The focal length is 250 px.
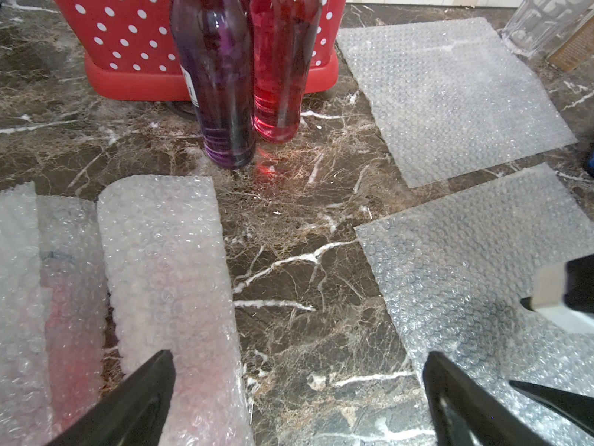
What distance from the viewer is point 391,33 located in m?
0.389

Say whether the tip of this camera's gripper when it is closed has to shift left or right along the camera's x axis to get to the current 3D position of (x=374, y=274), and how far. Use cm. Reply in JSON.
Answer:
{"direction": "right", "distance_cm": 7.9}

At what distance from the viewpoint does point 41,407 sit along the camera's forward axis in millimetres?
145

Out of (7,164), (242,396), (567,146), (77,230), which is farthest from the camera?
(567,146)

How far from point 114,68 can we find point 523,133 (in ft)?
1.689

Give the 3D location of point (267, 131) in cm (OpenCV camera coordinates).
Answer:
(-3.2, -9.5, 27.7)

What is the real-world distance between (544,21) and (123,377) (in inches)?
27.05

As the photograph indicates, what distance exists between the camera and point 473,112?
1.162 ft

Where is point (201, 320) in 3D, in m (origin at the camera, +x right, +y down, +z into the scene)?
(-0.063, 0.060, 0.165)

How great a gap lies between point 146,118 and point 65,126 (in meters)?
0.079

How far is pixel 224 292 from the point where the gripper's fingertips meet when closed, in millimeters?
97

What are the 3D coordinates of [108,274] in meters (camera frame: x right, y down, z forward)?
(-0.126, 0.032, 0.168)

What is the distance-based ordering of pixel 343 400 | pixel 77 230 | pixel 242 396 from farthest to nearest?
pixel 343 400, pixel 77 230, pixel 242 396

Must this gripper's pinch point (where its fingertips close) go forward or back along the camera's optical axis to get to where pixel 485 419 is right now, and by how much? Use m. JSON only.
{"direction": "back", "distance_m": 0.030}

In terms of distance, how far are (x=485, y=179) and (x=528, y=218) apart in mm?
65

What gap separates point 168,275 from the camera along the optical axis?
16.5 centimetres

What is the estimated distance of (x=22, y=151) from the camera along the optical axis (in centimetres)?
25.1

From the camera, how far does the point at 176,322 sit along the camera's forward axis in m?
0.158

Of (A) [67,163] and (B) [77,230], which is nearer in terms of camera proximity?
(B) [77,230]

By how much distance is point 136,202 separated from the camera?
0.551 feet

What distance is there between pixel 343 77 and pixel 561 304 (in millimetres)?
319

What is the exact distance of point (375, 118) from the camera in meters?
0.326

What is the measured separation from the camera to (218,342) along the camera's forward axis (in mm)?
166

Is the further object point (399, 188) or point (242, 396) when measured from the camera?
point (399, 188)

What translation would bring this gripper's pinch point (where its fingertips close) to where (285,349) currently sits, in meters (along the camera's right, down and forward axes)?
(-0.011, 0.054, 0.125)

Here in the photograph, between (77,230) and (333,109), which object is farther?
(333,109)

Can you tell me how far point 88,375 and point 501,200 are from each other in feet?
1.451
